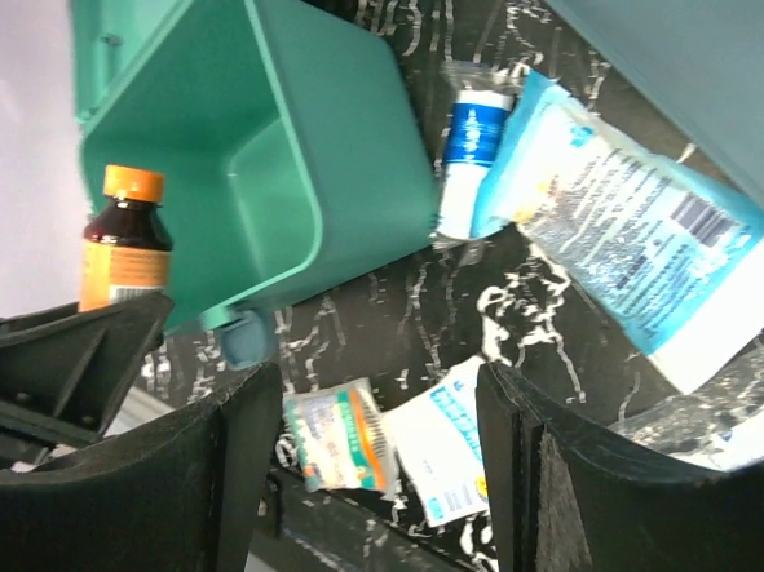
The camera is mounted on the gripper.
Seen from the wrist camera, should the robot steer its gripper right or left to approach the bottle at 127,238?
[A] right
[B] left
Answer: [B] left
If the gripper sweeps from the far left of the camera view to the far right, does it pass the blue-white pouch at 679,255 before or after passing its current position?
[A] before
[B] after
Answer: [B] after
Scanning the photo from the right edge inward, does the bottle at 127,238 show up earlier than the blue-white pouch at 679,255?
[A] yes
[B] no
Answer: [B] no
